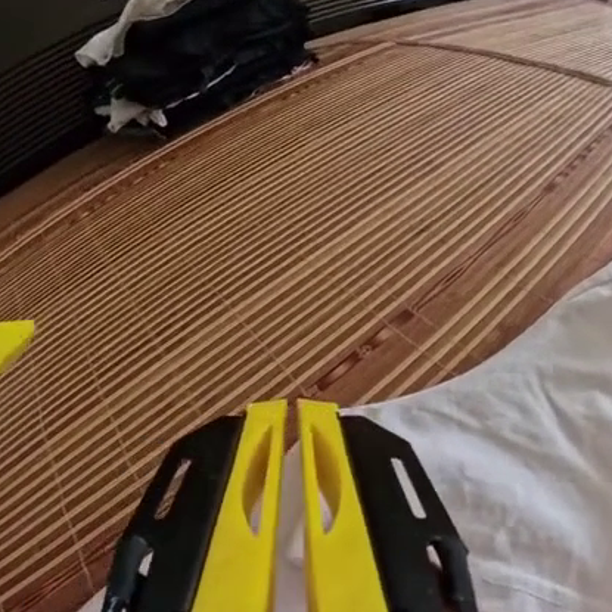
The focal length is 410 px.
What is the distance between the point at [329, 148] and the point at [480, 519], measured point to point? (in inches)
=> 17.6
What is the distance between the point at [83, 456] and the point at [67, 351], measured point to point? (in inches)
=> 4.9
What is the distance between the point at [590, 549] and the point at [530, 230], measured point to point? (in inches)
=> 10.2
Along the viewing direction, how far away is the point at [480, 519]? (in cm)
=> 18.2
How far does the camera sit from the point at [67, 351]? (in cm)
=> 35.9
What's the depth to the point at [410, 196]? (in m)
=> 0.400
